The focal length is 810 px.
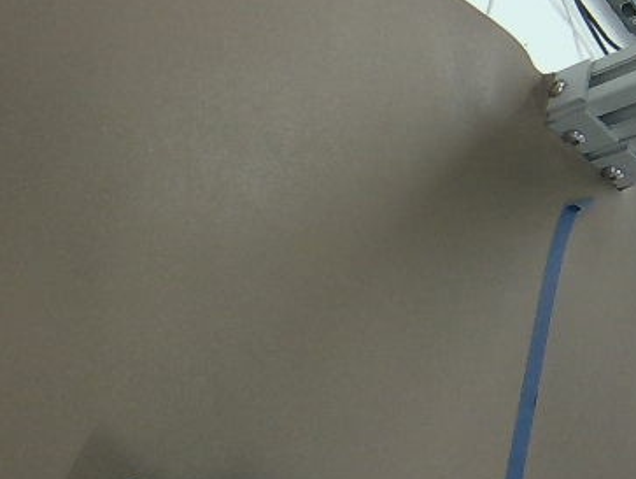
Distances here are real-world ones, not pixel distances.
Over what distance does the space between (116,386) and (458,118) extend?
0.682 ft

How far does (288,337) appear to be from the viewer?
0.29 m

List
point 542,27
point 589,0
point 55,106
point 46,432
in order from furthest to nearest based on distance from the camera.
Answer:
point 589,0 → point 542,27 → point 55,106 → point 46,432

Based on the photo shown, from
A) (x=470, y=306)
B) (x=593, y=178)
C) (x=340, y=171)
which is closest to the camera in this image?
(x=340, y=171)

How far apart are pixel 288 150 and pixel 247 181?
2.5 centimetres

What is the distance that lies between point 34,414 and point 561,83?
300mm

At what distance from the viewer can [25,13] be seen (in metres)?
0.25

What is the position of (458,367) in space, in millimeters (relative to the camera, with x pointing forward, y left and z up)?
(342, -57, -52)

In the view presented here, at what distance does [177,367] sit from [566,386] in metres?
0.20

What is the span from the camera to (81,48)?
26.4 cm

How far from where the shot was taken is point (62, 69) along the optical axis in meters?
0.26

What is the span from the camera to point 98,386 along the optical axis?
0.24 metres

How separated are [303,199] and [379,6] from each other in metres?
0.11

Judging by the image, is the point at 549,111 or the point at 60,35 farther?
the point at 549,111

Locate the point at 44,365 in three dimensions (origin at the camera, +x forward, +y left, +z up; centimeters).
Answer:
(23.4, 8.0, -3.7)

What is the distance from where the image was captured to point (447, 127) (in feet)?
1.23

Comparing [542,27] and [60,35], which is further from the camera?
[542,27]

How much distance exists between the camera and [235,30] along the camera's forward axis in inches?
12.14

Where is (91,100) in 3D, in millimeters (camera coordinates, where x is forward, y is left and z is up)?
(262, 75, 46)

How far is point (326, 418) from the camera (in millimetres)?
295

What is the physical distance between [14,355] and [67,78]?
0.299ft

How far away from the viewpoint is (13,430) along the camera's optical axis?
22.4 centimetres

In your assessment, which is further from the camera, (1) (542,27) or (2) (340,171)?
(1) (542,27)
